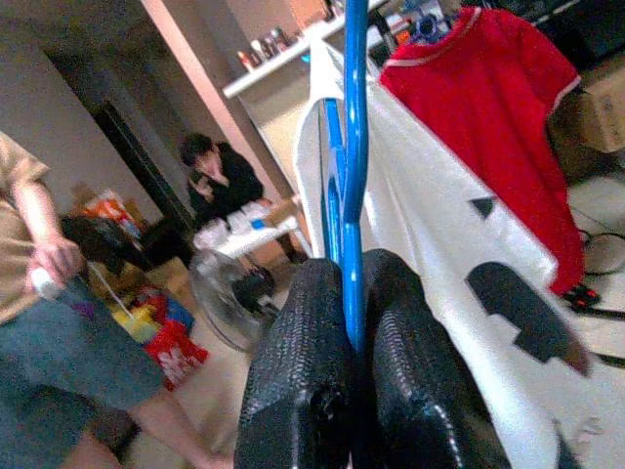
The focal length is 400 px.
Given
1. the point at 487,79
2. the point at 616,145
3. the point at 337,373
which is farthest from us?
the point at 616,145

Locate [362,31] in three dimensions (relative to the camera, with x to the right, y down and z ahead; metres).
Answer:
(0.009, -0.037, 0.074)

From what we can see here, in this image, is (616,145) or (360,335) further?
(616,145)

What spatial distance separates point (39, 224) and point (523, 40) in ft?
3.618

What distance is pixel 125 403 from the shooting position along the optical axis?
982mm

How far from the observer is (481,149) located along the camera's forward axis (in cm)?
83.7

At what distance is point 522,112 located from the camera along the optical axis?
0.806 m

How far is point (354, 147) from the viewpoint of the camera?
7.4 cm

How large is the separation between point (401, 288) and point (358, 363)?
1.8 cm

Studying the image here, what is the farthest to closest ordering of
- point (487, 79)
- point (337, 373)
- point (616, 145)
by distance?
point (616, 145), point (487, 79), point (337, 373)

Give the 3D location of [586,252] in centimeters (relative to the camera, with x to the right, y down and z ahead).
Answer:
(75.4, 6.5, 107.3)

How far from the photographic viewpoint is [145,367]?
3.318ft

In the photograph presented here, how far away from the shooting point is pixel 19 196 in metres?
0.908

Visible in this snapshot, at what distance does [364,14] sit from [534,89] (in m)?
0.876

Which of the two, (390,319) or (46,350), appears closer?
(390,319)

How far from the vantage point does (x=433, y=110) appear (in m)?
0.824

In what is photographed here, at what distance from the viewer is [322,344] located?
6.2 centimetres

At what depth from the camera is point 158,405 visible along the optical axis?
1076 millimetres

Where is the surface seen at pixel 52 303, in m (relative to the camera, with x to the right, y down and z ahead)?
(-0.587, 0.168, 0.875)

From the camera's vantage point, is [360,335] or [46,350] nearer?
[360,335]

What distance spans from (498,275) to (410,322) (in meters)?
0.145

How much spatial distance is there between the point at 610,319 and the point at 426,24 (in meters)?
0.776

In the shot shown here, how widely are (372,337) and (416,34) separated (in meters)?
0.871
